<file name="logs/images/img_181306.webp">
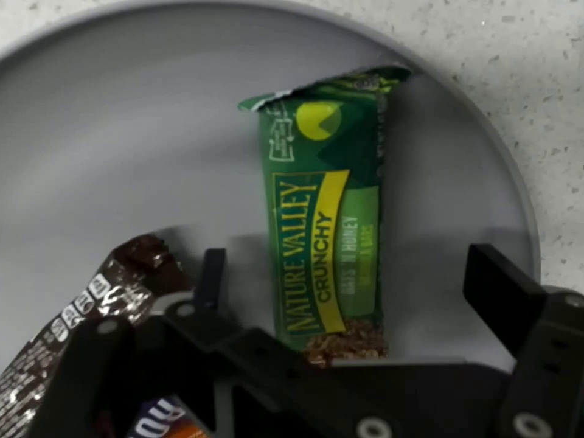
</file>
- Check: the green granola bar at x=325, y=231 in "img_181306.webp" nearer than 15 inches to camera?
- yes
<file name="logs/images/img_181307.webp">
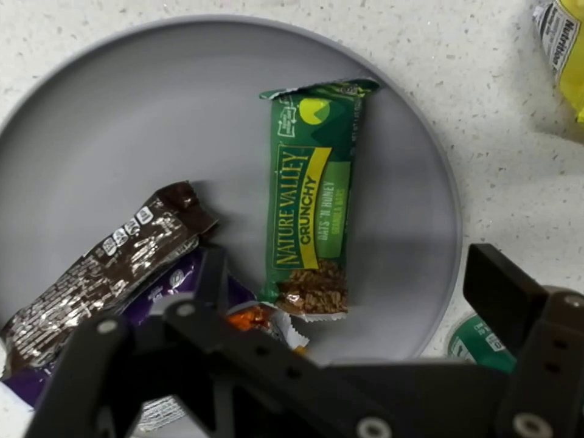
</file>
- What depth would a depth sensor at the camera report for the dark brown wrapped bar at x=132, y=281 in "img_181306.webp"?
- It's 6 inches away.
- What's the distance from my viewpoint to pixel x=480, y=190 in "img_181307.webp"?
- 10 inches or so.
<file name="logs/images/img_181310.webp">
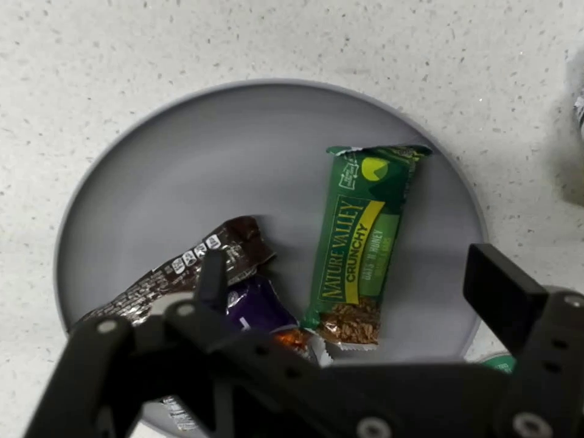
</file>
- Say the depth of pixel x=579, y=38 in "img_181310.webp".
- It's 10 inches away.
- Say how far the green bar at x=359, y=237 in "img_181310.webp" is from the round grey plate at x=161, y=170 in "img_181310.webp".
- Roughly 5 inches.
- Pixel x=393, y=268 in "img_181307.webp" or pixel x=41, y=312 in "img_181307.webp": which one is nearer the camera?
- Pixel x=41, y=312 in "img_181307.webp" is the nearer one.
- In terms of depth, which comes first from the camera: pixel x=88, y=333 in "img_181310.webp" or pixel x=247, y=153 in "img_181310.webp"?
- Pixel x=88, y=333 in "img_181310.webp" is in front.
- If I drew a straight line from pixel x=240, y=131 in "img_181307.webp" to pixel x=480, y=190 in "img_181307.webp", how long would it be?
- My estimate is 5 inches.
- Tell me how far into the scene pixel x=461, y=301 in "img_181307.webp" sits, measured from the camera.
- Maybe 11 inches.
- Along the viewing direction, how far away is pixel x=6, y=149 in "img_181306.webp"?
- Roughly 6 inches from the viewpoint.
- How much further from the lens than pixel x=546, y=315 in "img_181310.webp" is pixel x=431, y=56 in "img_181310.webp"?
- I'd say 5 inches.
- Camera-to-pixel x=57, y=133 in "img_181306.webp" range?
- Somewhere near 6 inches.
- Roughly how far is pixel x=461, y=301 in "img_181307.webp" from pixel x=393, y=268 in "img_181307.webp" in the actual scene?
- Estimated: 2 inches.
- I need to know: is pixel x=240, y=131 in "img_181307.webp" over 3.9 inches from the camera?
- yes
